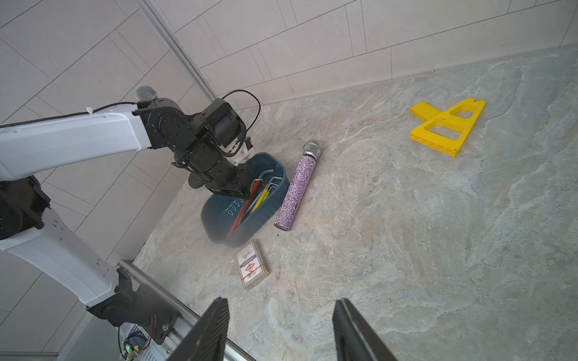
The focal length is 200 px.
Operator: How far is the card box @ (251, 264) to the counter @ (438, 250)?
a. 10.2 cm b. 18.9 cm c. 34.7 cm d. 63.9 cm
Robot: c.
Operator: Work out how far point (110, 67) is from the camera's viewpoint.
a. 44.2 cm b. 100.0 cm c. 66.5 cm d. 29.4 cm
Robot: c.
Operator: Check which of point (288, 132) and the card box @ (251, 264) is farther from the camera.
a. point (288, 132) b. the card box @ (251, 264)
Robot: a.
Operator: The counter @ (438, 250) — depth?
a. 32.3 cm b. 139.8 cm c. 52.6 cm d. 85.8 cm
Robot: a.
